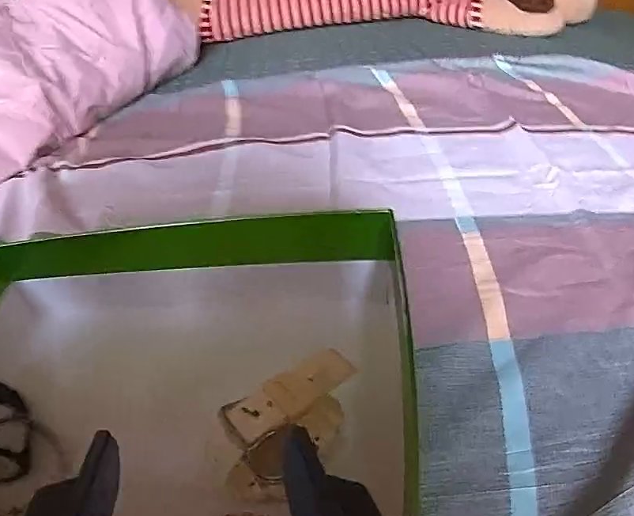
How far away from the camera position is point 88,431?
0.256 m

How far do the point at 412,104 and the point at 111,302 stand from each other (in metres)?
0.413

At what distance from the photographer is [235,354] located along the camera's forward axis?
0.296m

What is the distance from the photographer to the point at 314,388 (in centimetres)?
20.6

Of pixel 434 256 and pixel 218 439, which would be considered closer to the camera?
pixel 218 439

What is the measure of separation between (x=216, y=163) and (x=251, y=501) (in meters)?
0.358

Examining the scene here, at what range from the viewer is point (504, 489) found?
0.215m

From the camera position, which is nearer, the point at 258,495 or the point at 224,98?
the point at 258,495

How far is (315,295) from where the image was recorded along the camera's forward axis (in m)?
0.315

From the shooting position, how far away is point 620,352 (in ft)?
0.879

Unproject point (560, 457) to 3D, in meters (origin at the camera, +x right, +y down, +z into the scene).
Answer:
(0.137, 0.099, 0.224)

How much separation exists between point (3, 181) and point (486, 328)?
599mm

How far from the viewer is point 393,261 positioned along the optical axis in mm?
279

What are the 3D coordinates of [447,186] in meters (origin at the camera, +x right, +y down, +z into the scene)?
(0.117, -0.064, 0.420)

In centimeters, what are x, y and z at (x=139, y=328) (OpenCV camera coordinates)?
(-12.3, 4.8, 32.0)

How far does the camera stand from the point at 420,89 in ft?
1.913

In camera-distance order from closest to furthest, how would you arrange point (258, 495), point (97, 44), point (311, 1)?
1. point (258, 495)
2. point (97, 44)
3. point (311, 1)

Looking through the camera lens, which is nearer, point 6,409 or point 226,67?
point 6,409

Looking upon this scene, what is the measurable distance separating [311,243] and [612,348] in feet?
0.682

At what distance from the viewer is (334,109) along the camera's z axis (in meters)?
0.565

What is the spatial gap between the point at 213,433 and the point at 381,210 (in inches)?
6.13

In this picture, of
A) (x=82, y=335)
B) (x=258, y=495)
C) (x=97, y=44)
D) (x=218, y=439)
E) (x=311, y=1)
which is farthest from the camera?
(x=311, y=1)
